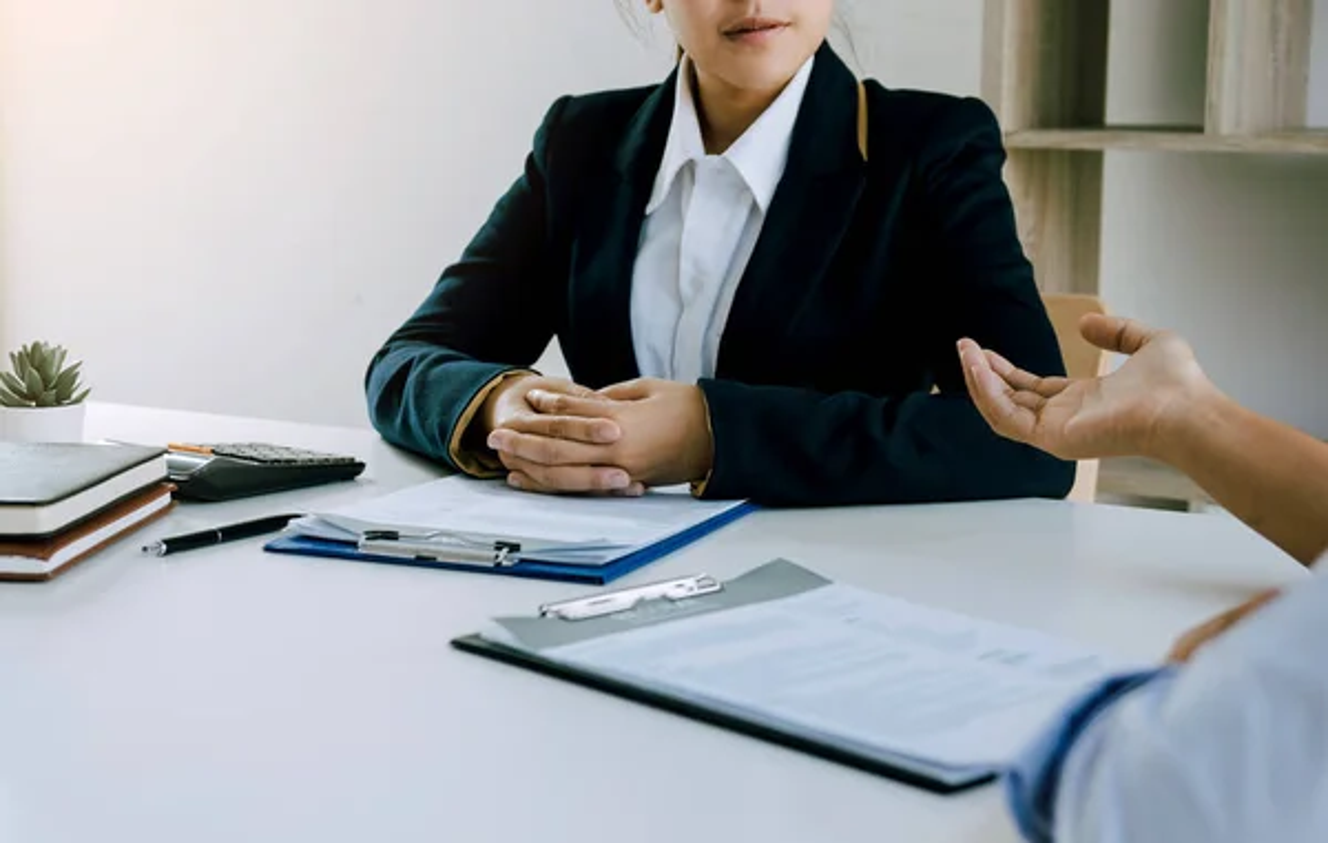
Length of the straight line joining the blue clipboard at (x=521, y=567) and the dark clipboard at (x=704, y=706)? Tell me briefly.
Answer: Roughly 1.0 ft.
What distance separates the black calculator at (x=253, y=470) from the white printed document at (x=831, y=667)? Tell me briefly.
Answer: approx 2.1 ft
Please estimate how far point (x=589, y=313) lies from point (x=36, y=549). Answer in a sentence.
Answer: My estimate is 2.3 ft.
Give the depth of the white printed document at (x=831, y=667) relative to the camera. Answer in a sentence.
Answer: It's 4.6 ft away.
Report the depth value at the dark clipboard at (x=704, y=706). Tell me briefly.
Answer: Roughly 4.5 ft.
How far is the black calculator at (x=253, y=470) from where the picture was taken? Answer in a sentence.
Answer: The camera is 6.3 ft from the black calculator at (x=253, y=470).
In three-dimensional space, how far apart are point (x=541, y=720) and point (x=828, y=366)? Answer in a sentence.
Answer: That's roughly 2.7 ft.
